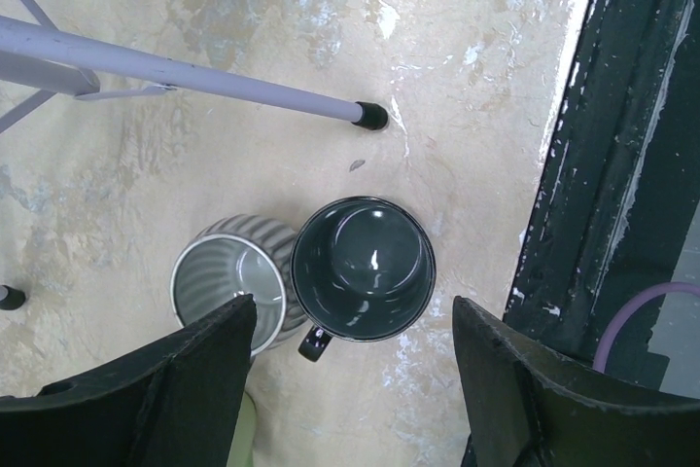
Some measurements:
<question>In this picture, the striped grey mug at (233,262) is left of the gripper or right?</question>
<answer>From what I can see, left.</answer>
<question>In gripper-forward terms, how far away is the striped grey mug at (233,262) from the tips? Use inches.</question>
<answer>I'd say 5.3 inches.</answer>
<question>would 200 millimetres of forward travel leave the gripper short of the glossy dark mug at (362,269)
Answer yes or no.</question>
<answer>no</answer>
